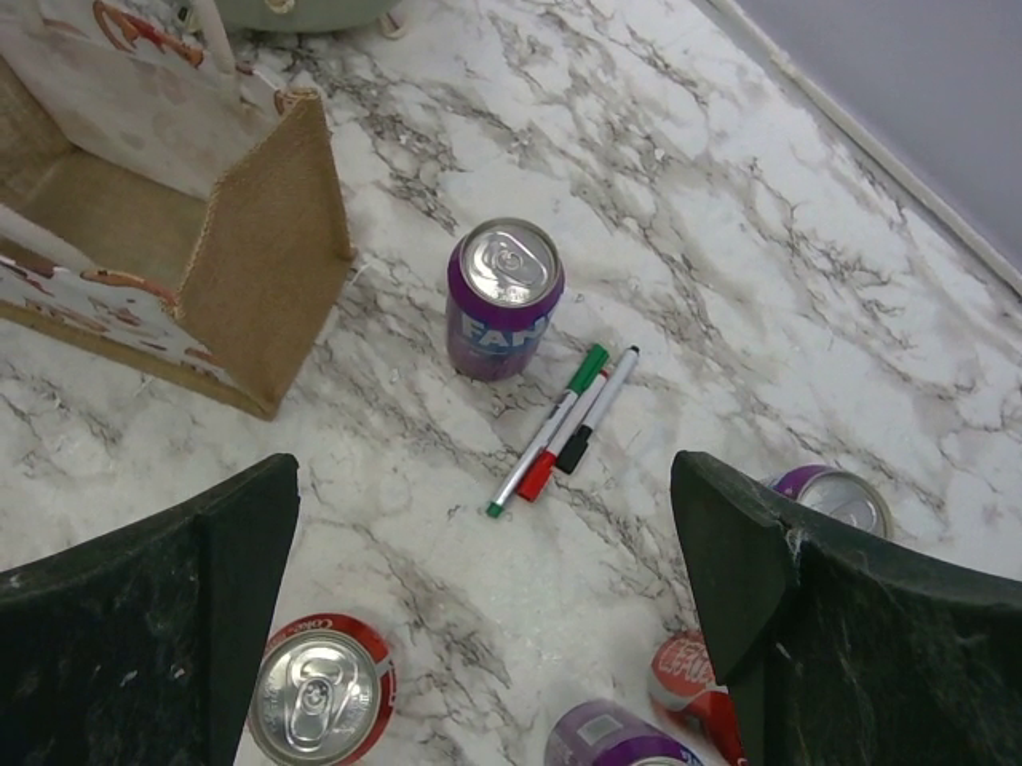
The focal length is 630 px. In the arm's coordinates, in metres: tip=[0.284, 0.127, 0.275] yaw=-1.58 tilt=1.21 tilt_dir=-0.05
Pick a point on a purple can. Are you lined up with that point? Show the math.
Purple can: pixel (503, 296)
Going straight down, the gripper lands at: (446, 550)
Error right in the picture ≈ 0.023 m
Error up in the picture ≈ 0.121 m
Picture right, in the arm's axes = (cos(yaw), sin(yaw)) = (cos(-1.58), sin(-1.58)) = (-0.009, -1.000)
Picture up, in the arm's axes = (-sin(yaw), cos(yaw)) = (1.000, -0.009)
Move = error right · picture right + error up · picture up = 0.023 · (-0.009, -1.000) + 0.121 · (1.000, -0.009) = (0.121, -0.024) m
Target = tip + move = (0.284, 0.127) + (0.121, -0.024) = (0.405, 0.103) m
Length of the move = √(0.121² + (-0.024)²) = 0.123 m
Lined up (within 0.02 m)? 0.123 ≥ 0.02, so no
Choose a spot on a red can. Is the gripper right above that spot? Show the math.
Red can: pixel (324, 694)
Going straight down, the gripper lands at: (446, 550)
Error right in the picture ≈ -0.053 m
Error up in the picture ≈ -0.067 m
Picture right, in the arm's axes = (cos(yaw), sin(yaw)) = (cos(-1.58), sin(-1.58)) = (-0.009, -1.000)
Picture up, in the arm's axes = (-sin(yaw), cos(yaw)) = (1.000, -0.009)
Move = error right · picture right + error up · picture up = -0.053 · (-0.009, -1.000) + (-0.067) · (1.000, -0.009) = (-0.067, 0.054) m
Target = tip + move = (0.284, 0.127) + (-0.067, 0.054) = (0.217, 0.181) m
Length of the move = √((-0.067)² + 0.054²) = 0.086 m
Lined up (within 0.02 m)? 0.086 ≥ 0.02, so no
